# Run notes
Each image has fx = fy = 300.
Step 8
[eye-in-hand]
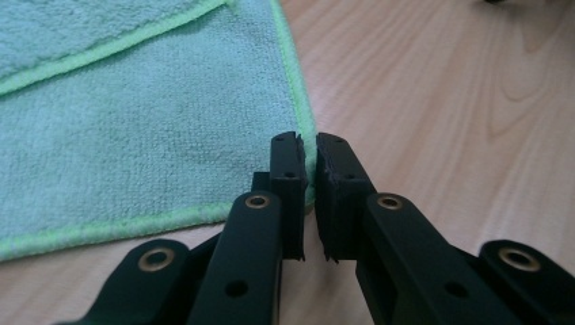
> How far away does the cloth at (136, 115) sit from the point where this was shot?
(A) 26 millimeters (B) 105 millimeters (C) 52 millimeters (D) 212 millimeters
(B) 105 millimeters
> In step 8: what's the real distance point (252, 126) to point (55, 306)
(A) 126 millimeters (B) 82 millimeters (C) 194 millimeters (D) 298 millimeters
(B) 82 millimeters
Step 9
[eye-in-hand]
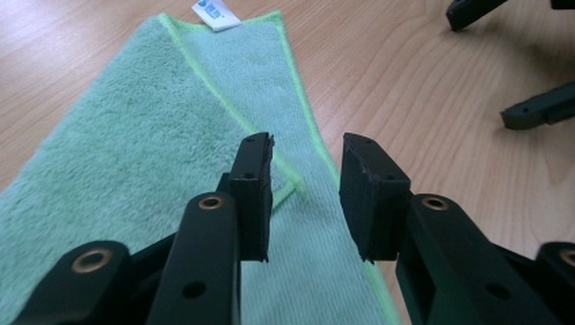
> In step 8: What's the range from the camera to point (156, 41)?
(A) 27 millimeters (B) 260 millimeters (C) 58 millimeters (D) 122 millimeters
(D) 122 millimeters
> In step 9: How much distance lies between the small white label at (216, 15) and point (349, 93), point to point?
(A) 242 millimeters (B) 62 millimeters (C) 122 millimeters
(C) 122 millimeters
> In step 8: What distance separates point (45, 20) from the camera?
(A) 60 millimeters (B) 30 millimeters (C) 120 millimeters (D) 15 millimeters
(C) 120 millimeters
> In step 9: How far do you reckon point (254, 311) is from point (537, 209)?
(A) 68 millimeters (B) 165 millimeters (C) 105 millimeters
(B) 165 millimeters
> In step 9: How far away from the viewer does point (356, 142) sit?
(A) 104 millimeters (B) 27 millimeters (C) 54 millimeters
(A) 104 millimeters
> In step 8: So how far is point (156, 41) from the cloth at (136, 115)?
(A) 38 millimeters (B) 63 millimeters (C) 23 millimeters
(A) 38 millimeters
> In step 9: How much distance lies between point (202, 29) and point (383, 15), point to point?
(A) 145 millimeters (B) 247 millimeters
(A) 145 millimeters
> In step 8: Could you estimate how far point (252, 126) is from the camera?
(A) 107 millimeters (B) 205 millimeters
(A) 107 millimeters
